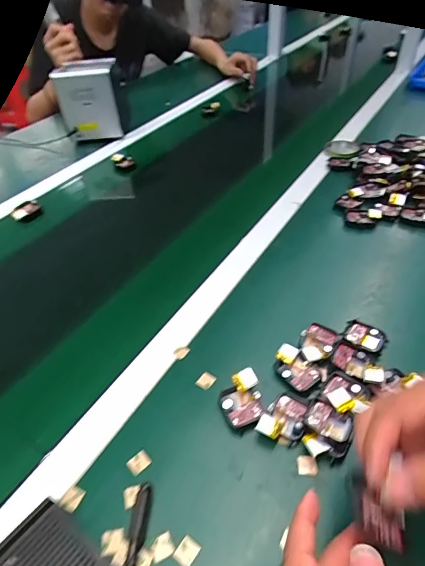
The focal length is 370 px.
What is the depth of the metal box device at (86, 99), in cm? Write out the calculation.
Opposite edges: (82, 60), (92, 141)
Physical span ≈ 19.0 cm
Apparent span = √((92 - 82)² + (141 - 60)²) = 82 px
Distance from the camera = focal length · physical span / apparent span = 370 · 19.0 / 82 = 85.7 cm
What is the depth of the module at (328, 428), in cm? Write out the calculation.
Opposite edges: (304, 417), (351, 440)
Physical span ≈ 4.9 cm
Apparent span = √((351 - 304)² + (440 - 417)²) = 52 px
Distance from the camera = focal length · physical span / apparent span = 370 · 4.9 / 52 = 34.9 cm
